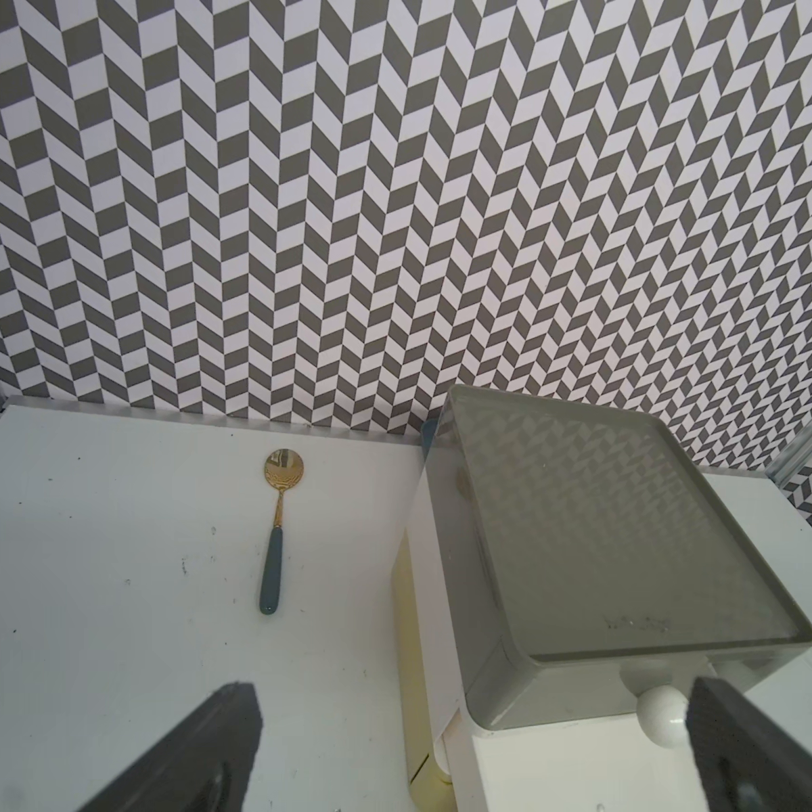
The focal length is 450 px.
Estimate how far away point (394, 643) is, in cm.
42.1
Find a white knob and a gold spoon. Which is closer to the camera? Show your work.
White knob: pixel (662, 706), depth ≈ 24.6 cm
Gold spoon: pixel (283, 469), depth ≈ 50.5 cm
Compare the depths: 24.6 < 50.5
Answer: white knob
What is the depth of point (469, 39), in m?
0.390
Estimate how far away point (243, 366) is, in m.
0.533
